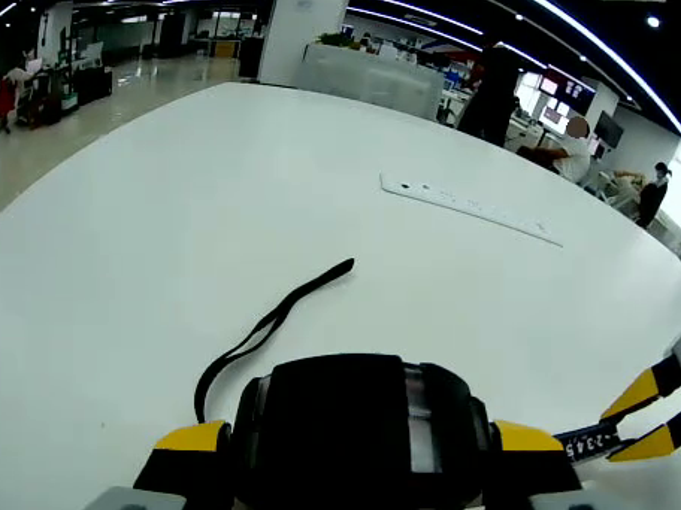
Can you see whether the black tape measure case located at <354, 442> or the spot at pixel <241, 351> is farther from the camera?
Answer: the spot at pixel <241, 351>
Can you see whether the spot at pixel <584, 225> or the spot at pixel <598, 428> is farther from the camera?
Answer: the spot at pixel <584, 225>
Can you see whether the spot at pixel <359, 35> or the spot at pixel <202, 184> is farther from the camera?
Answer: the spot at pixel <359, 35>
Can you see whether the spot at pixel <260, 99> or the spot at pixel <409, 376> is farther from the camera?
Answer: the spot at pixel <260, 99>
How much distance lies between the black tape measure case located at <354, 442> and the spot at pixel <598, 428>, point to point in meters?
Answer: 0.181 metres
